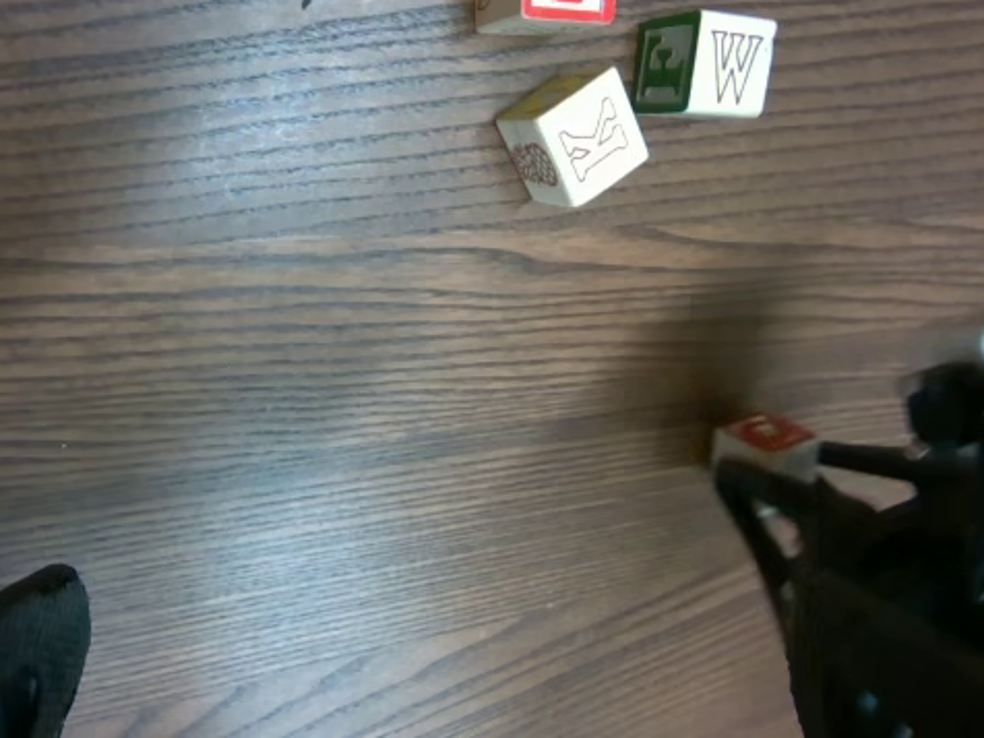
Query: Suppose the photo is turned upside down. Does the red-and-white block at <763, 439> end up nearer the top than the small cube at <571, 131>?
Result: yes
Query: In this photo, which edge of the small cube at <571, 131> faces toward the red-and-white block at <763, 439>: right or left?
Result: right
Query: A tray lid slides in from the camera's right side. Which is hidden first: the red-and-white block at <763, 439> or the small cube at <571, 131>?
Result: the red-and-white block
